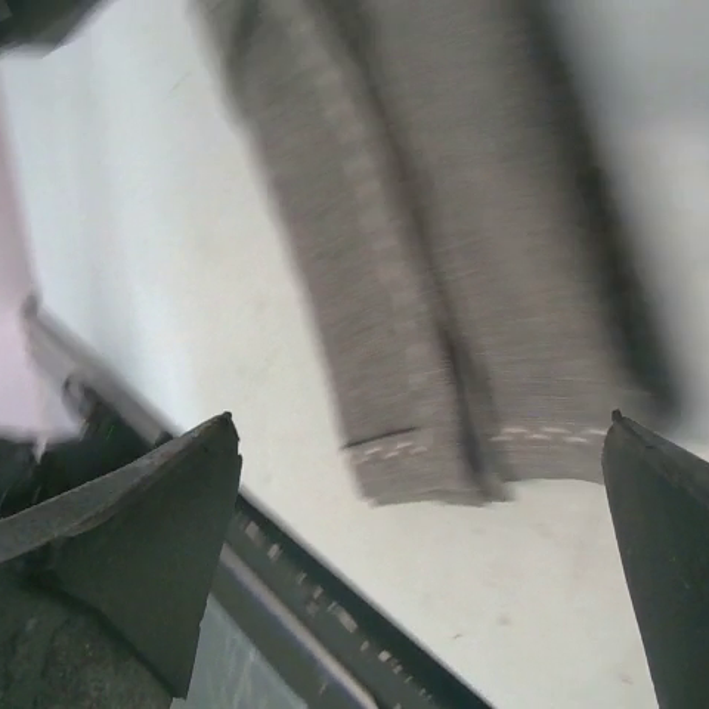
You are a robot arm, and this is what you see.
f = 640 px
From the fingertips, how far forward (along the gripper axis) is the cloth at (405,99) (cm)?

about 14.8 cm

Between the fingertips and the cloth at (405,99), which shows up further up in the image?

the cloth at (405,99)

